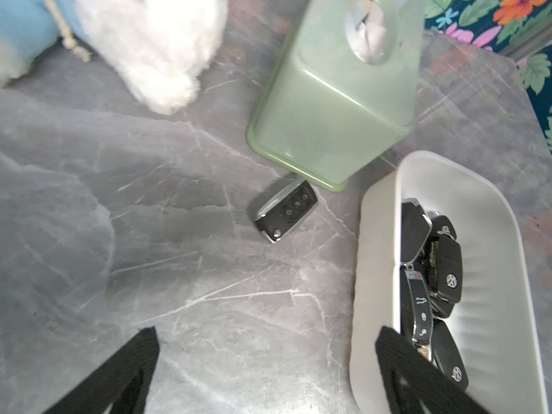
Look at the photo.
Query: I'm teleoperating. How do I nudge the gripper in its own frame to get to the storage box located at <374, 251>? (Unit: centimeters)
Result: right 9 centimeters, down 4 centimeters, forward 11 centimeters
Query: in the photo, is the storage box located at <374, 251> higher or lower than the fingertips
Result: higher
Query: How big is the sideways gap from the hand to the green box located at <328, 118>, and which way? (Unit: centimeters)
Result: right 4 centimeters
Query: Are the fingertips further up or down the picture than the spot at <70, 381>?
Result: up
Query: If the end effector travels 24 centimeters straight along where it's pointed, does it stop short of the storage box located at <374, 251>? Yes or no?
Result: no
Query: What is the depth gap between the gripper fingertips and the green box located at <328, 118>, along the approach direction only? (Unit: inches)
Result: roughly 5 inches
